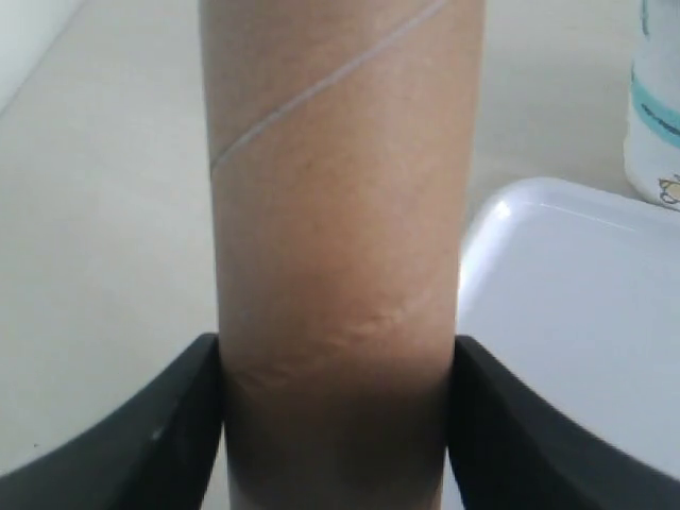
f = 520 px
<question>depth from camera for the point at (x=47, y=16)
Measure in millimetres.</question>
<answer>752 millimetres</answer>
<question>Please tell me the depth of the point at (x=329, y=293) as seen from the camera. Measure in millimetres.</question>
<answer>87 millimetres</answer>
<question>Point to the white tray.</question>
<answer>(x=575, y=307)</answer>
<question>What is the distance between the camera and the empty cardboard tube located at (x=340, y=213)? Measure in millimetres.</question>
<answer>84 millimetres</answer>
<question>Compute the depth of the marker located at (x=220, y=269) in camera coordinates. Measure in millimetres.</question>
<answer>Can't see any marker</answer>
